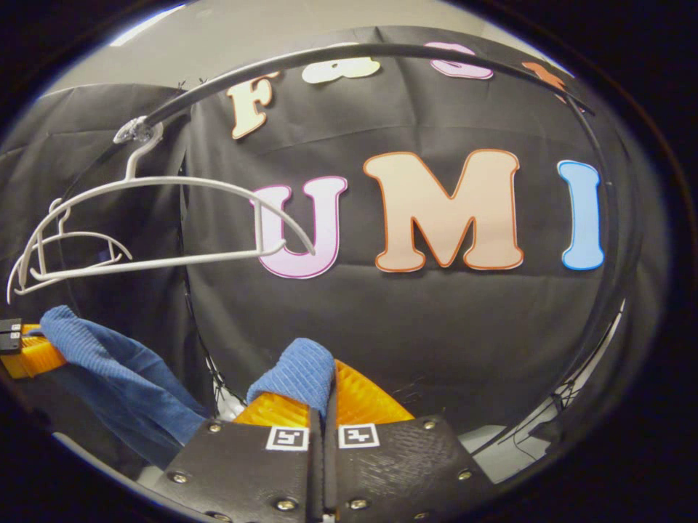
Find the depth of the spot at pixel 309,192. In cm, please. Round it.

58 centimetres

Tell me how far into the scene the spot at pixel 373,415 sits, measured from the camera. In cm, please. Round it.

8 centimetres

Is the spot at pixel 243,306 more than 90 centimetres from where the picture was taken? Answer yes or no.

No

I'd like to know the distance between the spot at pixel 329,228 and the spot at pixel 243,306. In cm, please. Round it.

39 centimetres

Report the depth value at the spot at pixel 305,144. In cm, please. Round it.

56 centimetres

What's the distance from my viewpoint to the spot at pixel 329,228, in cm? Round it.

57 centimetres

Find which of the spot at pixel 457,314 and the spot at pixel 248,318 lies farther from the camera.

The spot at pixel 248,318

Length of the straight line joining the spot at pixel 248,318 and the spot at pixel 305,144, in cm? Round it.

62 centimetres

